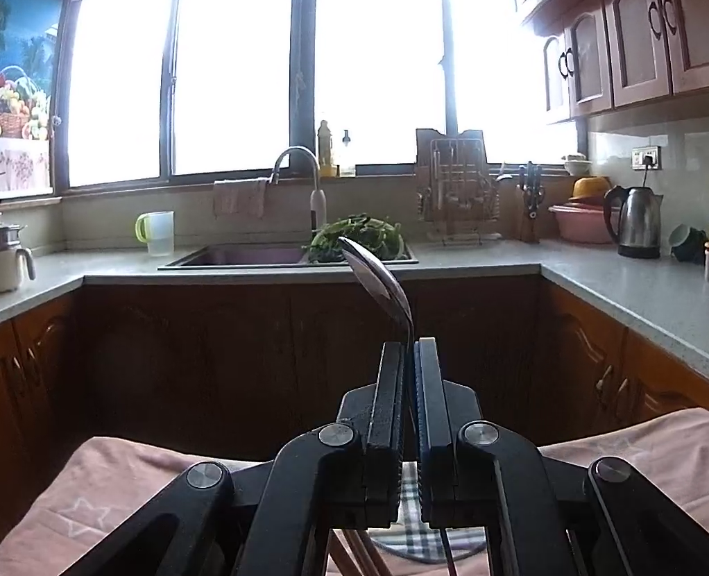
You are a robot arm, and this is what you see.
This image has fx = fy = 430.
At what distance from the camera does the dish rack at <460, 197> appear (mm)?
about 1457 mm
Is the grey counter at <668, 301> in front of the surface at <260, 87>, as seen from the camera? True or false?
true
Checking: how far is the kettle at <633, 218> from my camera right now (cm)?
about 110.9 cm
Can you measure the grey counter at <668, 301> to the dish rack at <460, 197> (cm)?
about 87.8 cm
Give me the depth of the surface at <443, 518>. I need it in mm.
about 69 mm
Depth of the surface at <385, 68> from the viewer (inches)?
about 67.6 in
